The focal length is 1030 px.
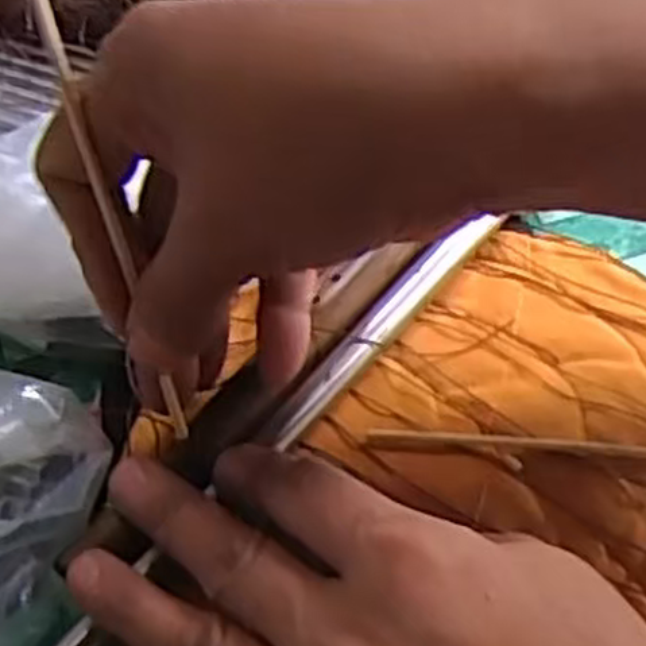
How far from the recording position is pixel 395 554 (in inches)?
8.34

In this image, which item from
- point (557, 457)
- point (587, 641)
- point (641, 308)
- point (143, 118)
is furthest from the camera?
point (641, 308)

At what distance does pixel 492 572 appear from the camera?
0.211 m

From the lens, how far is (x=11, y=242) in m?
0.290

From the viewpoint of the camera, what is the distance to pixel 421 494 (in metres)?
0.281

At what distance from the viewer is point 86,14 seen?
1.209 ft

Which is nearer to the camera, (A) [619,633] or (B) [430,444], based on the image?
(A) [619,633]

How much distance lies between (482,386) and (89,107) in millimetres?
131

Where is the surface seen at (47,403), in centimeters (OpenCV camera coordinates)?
(-7.4, 2.3, 28.5)

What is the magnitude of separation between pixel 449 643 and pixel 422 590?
12 mm

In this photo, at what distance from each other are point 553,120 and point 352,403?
0.397ft

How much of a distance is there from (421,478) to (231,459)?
5.3cm

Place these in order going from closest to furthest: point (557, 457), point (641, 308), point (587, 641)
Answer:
1. point (587, 641)
2. point (557, 457)
3. point (641, 308)

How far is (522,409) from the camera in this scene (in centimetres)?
29.7

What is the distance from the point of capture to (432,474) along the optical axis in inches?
11.27

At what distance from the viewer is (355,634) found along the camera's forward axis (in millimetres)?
207

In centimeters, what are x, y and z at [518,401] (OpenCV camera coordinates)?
(5.7, 2.3, 29.9)

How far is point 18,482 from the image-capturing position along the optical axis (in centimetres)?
28.9

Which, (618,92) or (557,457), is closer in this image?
(618,92)

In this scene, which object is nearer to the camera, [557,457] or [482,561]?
[482,561]

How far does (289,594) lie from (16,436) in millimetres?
95

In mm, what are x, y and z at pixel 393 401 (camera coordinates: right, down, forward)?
(21, 23, 305)

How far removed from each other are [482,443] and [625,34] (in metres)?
0.122
